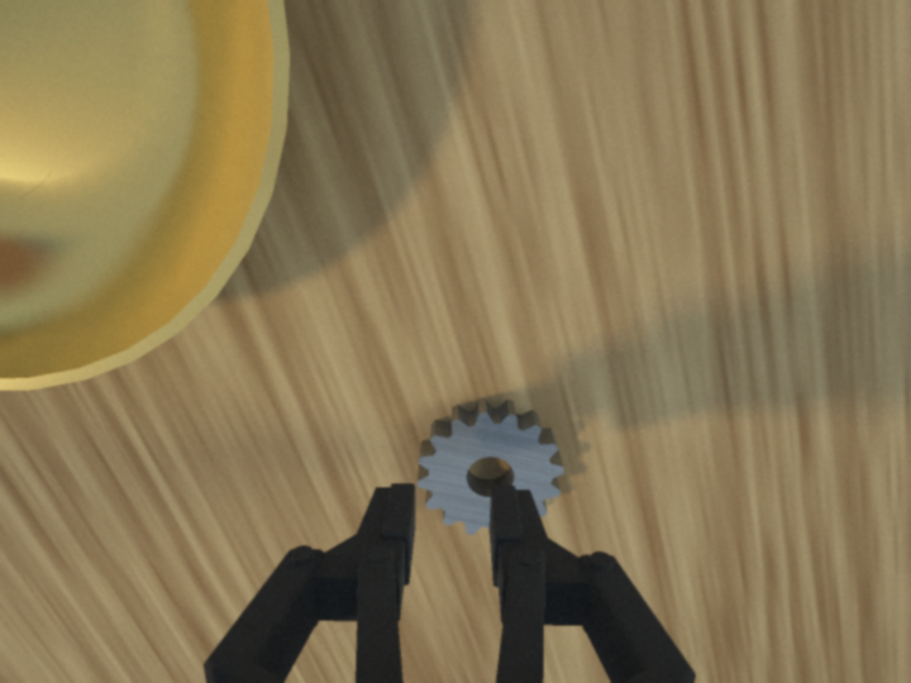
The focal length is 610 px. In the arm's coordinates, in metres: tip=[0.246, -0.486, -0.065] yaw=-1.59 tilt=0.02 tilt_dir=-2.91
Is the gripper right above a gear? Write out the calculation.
Gear: pixel (483, 440)
Going straight down, the gripper lands at: (453, 451)
Gap right in the image ≈ 0.009 m
Gap up in the image ≈ 0.003 m
Image right, in the arm's axes = (cos(yaw), sin(yaw)) = (cos(-1.59), sin(-1.59)) = (-0.019, -1.000)
Image up, in the arm's axes = (-sin(yaw), cos(yaw)) = (1.000, -0.019)
Move = gap right · image right + gap up · image up = 0.009 · (-0.019, -1.000) + 0.003 · (1.000, -0.019) = (0.003, -0.009) m
New position = tip + move = (0.246, -0.486) + (0.003, -0.009) = (0.249, -0.495) m
Length of the move = √(0.003² + (-0.009)²) = 0.009 m
Lined up (within 0.02 m)? 0.009 < 0.02, so yes
